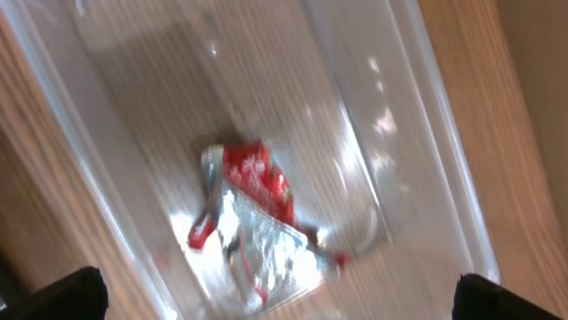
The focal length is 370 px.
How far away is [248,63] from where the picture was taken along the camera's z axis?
279 millimetres

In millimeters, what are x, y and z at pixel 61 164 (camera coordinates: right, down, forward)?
(-151, 3, 246)

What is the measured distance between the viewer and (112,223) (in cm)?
25.7

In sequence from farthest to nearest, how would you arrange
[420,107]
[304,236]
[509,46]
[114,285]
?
[509,46] > [420,107] > [304,236] > [114,285]

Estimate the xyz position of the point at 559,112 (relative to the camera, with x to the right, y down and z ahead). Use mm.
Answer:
(254, -44, 336)

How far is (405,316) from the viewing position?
0.34 m

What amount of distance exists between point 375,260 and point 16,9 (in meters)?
0.33

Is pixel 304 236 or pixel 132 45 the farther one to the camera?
pixel 304 236

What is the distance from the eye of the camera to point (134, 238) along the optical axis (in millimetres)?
262

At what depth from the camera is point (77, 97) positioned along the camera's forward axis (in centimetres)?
24.6

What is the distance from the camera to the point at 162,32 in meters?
0.26

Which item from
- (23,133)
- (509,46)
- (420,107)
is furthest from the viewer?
(509,46)

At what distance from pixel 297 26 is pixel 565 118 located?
0.852ft

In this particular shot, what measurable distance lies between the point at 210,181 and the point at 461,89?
0.798 feet

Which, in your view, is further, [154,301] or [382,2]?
[382,2]

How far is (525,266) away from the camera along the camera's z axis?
1.236 ft

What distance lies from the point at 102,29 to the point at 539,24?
357 mm

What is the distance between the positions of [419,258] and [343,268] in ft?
0.25

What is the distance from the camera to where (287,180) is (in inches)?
11.53

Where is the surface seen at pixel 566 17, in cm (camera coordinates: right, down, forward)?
(23.1, -11.6, 29.8)

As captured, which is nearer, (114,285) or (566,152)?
(114,285)

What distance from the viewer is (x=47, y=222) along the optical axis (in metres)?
0.24

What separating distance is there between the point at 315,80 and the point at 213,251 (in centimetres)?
15.5
